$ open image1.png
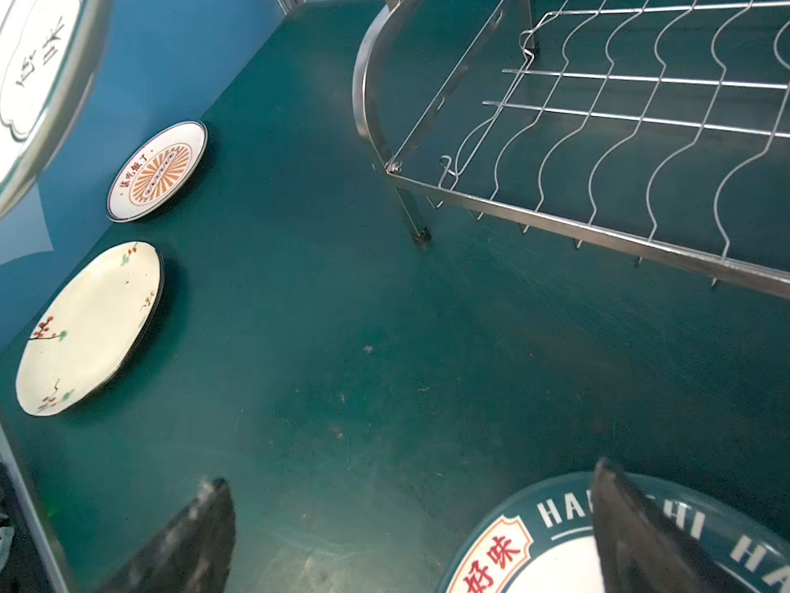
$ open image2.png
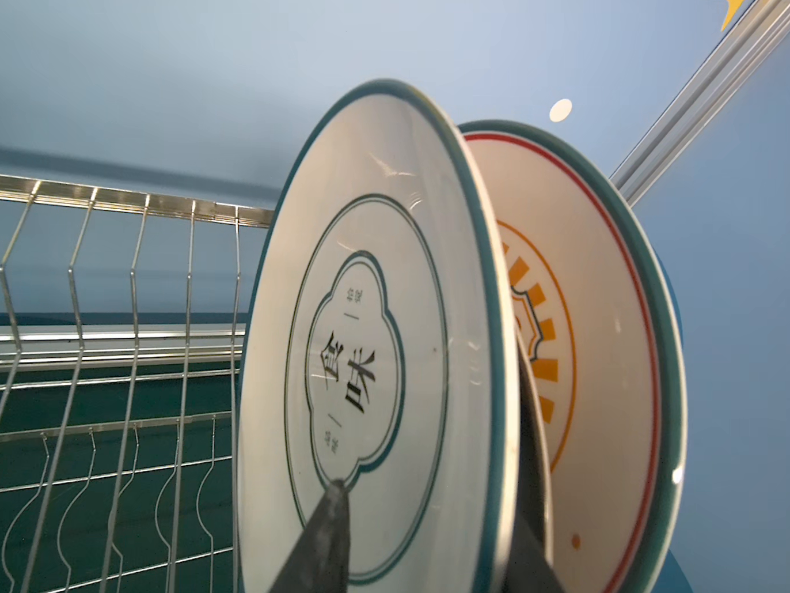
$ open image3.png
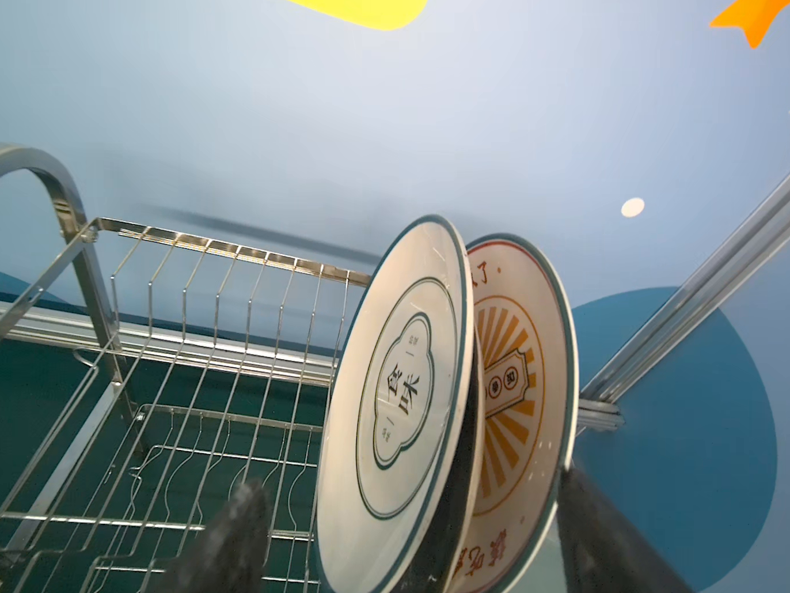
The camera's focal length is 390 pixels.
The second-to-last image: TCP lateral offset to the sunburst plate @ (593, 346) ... Right by 6 cm.
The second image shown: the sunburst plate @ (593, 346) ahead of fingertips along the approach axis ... 4 cm.
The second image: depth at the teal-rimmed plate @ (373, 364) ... 15 cm.
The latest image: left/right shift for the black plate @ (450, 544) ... Right by 2 cm.
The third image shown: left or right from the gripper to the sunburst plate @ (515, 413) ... Right.
